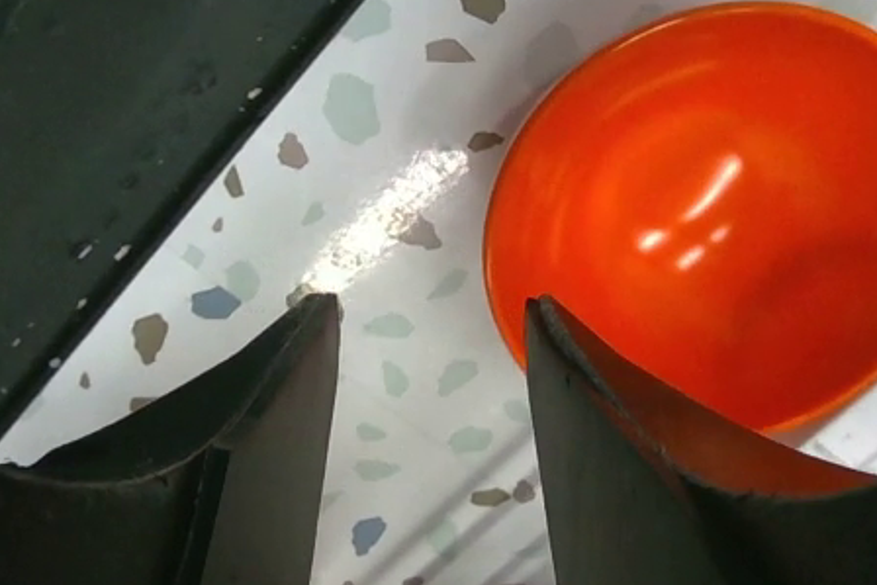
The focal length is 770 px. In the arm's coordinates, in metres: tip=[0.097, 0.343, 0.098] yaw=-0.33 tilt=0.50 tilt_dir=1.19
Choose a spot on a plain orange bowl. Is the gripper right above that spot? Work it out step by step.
Plain orange bowl: pixel (735, 190)
Spot straight below the gripper: (421, 171)
Gap right in the image ≈ 0.085 m
Gap up in the image ≈ 0.001 m
Image right, in the arm's axes = (cos(yaw), sin(yaw)) = (cos(-0.33), sin(-0.33)) = (0.946, -0.324)
Image up, in the arm's axes = (-sin(yaw), cos(yaw)) = (0.324, 0.946)
Move = gap right × image right + gap up × image up = 0.085 × (0.946, -0.324) + 0.001 × (0.324, 0.946) = (0.081, -0.027) m
Goal = tip + move = (0.097, 0.343) + (0.081, -0.027) = (0.178, 0.316) m
Distance to move = √(0.081² + (-0.027)²) = 0.085 m
Lined up (within 0.02 m)? 0.085 ≥ 0.02, so no
